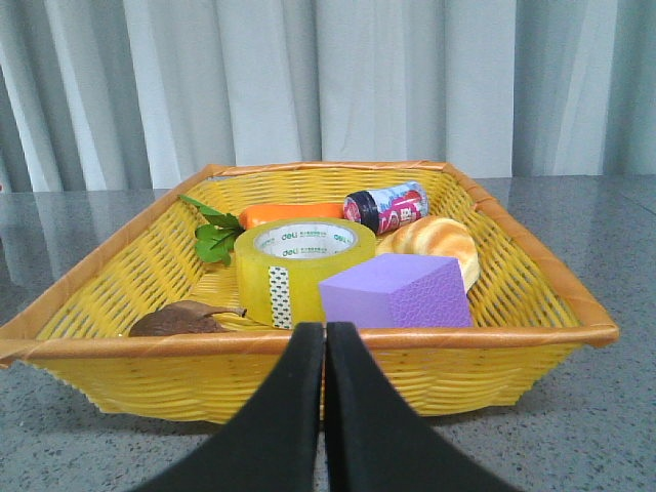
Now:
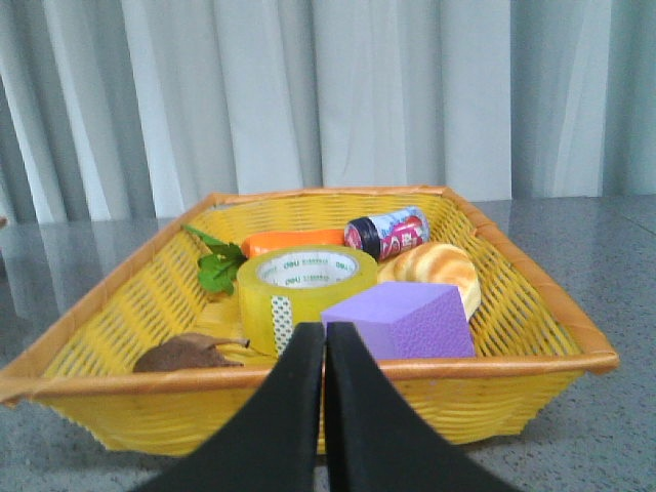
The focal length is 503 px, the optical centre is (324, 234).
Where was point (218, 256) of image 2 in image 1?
[215, 227]
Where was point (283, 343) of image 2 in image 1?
[280, 314]
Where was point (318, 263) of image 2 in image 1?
[316, 236]
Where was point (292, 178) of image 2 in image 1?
[291, 152]
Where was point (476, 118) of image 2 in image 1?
[478, 93]
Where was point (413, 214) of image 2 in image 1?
[413, 189]
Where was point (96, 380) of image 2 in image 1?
[91, 343]
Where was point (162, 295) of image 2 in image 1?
[158, 264]
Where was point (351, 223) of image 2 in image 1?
[349, 197]
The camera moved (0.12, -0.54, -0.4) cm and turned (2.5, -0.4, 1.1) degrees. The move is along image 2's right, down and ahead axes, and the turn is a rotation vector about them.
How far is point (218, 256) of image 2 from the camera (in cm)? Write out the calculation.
Same point in image 1: (215, 227)
Lens distortion: small
With the camera's turn undone = (215, 227) rotated by (-2.5, 0.4, -1.1) degrees = (219, 251)
Disparity in y = 251 − 256 = -5 px, too small to triangulate
Estimated depth ≈ 47.2 cm
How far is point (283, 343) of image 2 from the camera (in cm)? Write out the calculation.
Same point in image 1: (280, 314)
Lens distortion: small
With the camera's turn undone = (280, 314) rotated by (-2.5, 0.4, -1.1) degrees = (285, 337)
Disparity in y = 337 − 343 = -6 px, too small to triangulate
Estimated depth ≈ 35.5 cm
